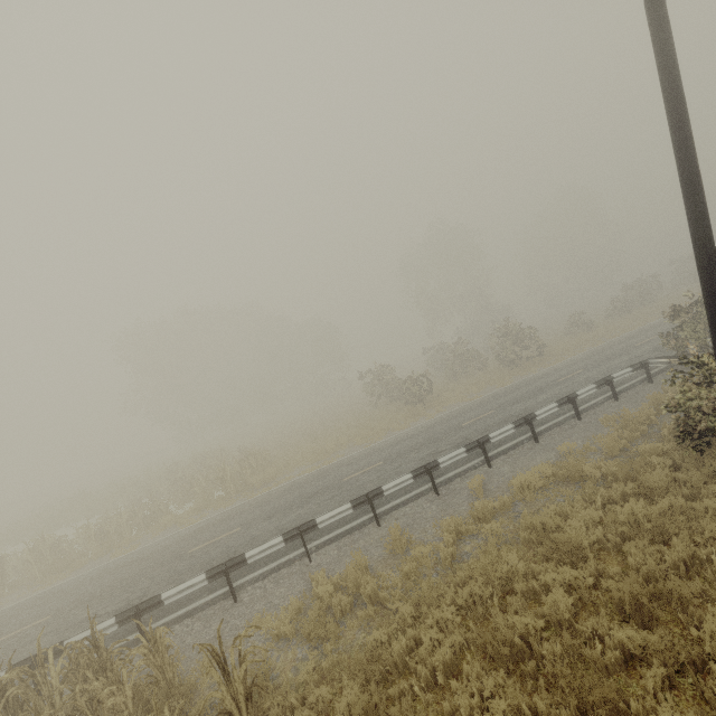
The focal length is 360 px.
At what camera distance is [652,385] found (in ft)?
44.7

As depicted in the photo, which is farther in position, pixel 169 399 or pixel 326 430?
pixel 169 399

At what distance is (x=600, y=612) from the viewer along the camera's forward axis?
18.1 feet

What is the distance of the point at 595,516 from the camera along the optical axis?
7.19 metres

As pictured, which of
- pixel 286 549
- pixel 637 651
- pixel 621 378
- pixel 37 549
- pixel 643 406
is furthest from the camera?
pixel 37 549

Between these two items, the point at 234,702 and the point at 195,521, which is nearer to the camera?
the point at 234,702

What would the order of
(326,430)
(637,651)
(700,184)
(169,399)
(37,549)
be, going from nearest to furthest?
1. (637,651)
2. (700,184)
3. (37,549)
4. (326,430)
5. (169,399)

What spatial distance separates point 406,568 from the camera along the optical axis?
7.42 meters

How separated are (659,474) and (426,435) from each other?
9459 mm

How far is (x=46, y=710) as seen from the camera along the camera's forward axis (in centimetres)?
530

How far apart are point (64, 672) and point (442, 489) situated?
30.2 ft

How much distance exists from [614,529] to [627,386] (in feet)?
31.3

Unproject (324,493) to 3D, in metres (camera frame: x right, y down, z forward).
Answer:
(-1.23, 5.07, 13.36)

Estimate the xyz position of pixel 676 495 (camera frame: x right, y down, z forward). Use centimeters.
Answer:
(585, 252, 658)

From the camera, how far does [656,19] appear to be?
530cm

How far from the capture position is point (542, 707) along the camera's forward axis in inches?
169

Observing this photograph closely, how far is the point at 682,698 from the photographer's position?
412 cm

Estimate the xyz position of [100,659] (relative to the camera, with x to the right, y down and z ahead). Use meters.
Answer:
(-4.51, 5.27, 6.26)

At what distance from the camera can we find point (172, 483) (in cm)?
2281

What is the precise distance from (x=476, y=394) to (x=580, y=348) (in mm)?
9500

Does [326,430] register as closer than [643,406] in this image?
No
